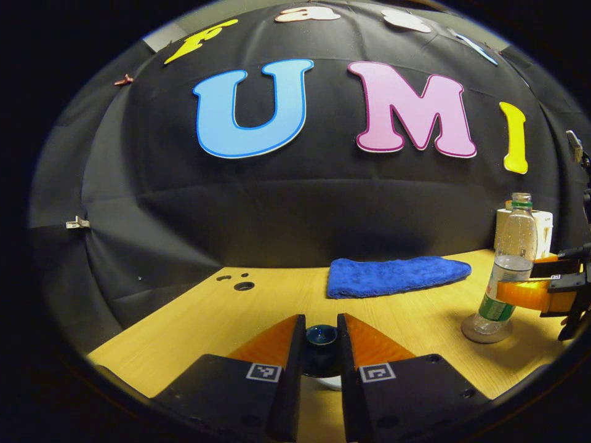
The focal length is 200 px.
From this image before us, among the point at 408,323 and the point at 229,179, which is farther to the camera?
the point at 229,179

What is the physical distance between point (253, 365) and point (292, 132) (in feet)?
1.513

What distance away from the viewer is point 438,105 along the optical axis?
0.321m

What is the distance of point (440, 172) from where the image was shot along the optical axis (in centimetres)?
38.9

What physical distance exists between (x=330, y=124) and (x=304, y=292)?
1.484ft

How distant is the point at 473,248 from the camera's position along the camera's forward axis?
18.01 inches

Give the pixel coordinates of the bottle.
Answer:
[510, 258]

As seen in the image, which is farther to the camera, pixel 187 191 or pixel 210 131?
pixel 187 191

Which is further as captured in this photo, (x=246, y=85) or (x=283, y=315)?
(x=246, y=85)

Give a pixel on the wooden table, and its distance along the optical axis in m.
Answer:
(267, 307), 0.385 m

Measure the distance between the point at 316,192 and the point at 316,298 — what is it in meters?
0.278

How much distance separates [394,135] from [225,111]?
1.376ft

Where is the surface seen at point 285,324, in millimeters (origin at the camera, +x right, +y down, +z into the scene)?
(-10, 84, 127)

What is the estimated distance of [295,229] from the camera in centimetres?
52.7

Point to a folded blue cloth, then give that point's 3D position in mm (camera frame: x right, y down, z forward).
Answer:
(396, 275), at (238, 148, 415)

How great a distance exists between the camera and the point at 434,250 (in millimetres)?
484

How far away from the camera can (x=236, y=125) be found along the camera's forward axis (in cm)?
42.1

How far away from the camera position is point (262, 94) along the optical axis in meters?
0.394

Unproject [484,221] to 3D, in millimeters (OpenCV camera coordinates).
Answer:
(583, -4, 411)

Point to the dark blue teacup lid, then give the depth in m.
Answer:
(321, 337), 0.114 m

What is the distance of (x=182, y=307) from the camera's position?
365 millimetres
